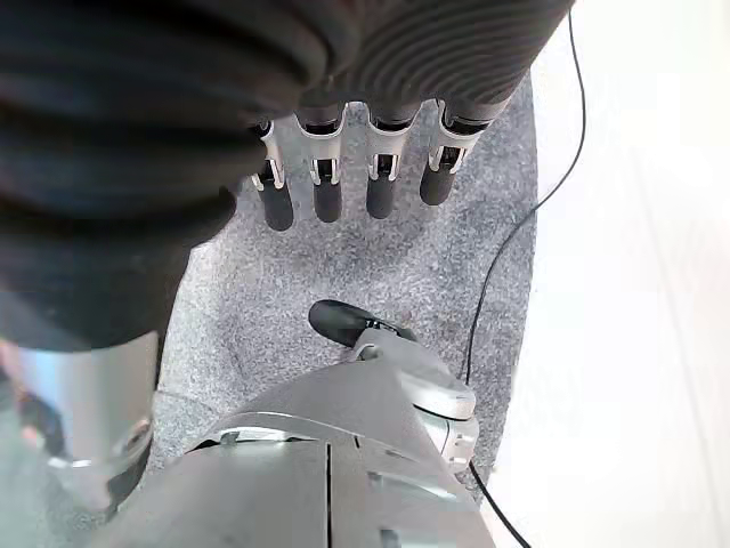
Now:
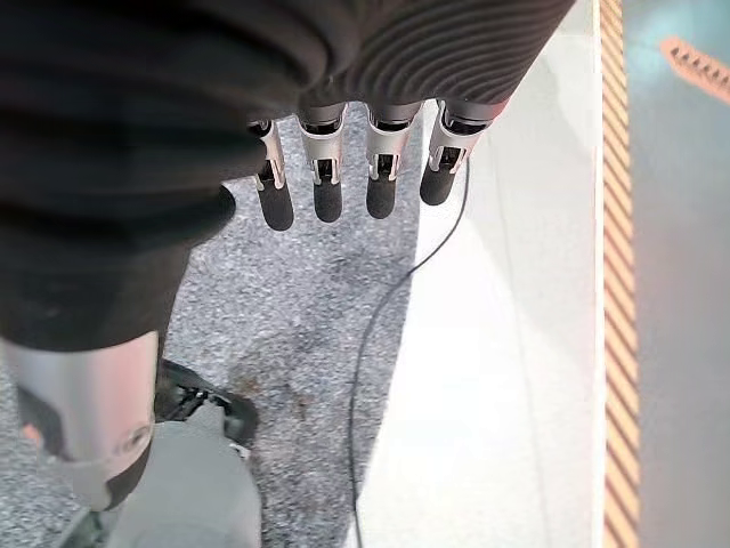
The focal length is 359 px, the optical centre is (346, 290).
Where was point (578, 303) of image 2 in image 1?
out of view
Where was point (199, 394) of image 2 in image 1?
[375, 323]
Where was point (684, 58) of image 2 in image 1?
out of view
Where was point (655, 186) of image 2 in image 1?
out of view
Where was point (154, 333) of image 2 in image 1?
on the gripper
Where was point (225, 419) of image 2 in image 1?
[397, 340]
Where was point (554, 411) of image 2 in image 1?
out of view
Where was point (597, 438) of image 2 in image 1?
out of view
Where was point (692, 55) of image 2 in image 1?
out of view
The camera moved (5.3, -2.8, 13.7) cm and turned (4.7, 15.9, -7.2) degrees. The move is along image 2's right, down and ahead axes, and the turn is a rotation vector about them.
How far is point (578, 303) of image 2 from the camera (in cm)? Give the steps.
In image 1: out of view, so can't triangulate
Depth: about 68.9 cm
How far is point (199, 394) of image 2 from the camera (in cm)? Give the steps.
In image 1: (375, 323)
Lens distortion: small
Without the rotation = (375, 323) rotated by (-4.7, -15.9, 7.2) degrees = (268, 351)
Parallax in x = 268 - 199 = 69 px
Pixels from centre = 268 - 346 = -78 px
Depth = (focal length * move right - pixels from centre * move ahead) / parallax = (359 * 5.3 - (-78) * 13.7) / 69 = (1902.7 - (-1068.6)) / 69 = 2971.3 / 69 = 43.1 cm
